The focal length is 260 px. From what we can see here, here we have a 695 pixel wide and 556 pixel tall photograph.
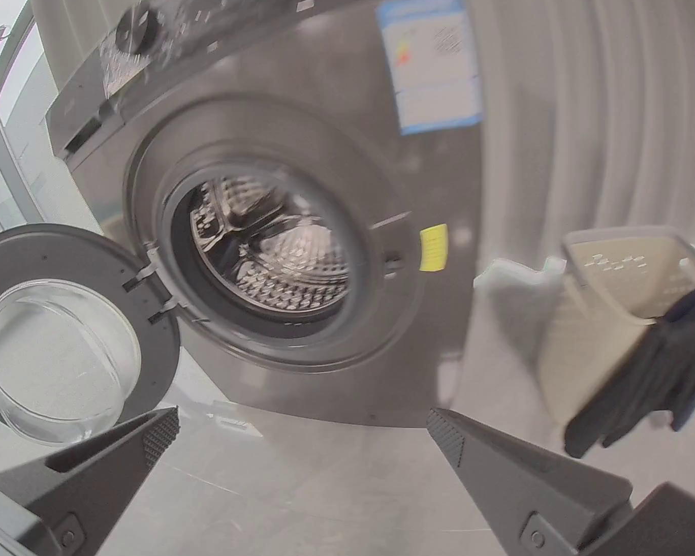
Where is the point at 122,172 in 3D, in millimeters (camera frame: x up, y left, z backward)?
(158, 318, -281)

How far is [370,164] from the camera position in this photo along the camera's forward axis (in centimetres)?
25.1

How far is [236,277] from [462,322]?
19.77 inches

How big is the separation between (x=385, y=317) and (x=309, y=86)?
11.65 inches

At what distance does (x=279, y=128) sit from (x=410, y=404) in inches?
20.55

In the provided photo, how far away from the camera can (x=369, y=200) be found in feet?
0.911

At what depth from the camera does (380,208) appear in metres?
0.280

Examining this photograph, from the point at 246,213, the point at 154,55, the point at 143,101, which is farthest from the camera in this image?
the point at 246,213

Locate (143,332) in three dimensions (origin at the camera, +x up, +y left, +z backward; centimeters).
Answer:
(-10.2, 36.4, -38.6)

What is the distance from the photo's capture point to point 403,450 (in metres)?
0.549

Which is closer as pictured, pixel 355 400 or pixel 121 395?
pixel 121 395

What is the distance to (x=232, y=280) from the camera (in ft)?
1.949

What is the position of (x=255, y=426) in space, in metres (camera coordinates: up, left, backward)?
(-0.417, 0.241, -0.647)

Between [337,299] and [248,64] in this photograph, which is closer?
[248,64]

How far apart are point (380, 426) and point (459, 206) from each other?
1.778ft

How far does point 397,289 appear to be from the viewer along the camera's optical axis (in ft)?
1.120

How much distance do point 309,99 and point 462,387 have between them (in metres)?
0.704

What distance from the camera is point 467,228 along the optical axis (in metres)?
0.274

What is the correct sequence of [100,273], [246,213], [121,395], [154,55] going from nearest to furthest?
[154,55]
[100,273]
[121,395]
[246,213]

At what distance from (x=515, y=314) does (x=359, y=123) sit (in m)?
0.816

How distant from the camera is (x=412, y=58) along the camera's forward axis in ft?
0.601

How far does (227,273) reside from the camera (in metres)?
0.595

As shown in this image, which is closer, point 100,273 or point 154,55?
point 154,55
